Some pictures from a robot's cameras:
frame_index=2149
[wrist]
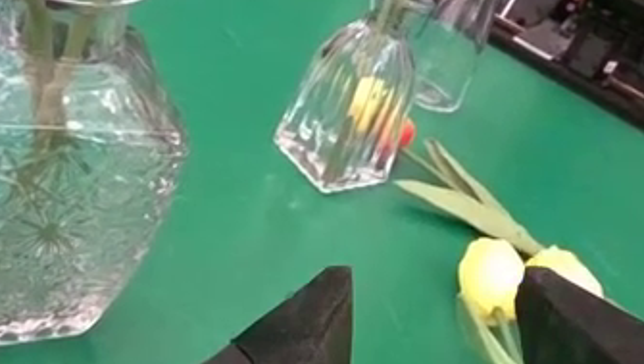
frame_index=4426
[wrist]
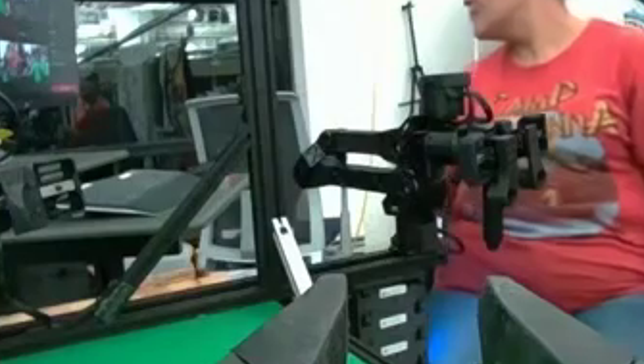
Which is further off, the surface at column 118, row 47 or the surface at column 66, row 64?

The surface at column 118, row 47.

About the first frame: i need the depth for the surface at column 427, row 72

~49.0 centimeters.

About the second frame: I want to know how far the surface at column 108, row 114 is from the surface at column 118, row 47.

~37.8 centimeters.

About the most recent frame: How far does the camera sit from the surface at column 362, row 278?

~88.4 centimeters.

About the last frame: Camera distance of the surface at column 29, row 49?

~141.2 centimeters.

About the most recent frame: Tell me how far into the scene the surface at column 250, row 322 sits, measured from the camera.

~76.1 centimeters.

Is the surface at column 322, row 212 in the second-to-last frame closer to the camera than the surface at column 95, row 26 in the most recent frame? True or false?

True.

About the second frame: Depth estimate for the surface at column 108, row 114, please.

~354.1 centimeters.

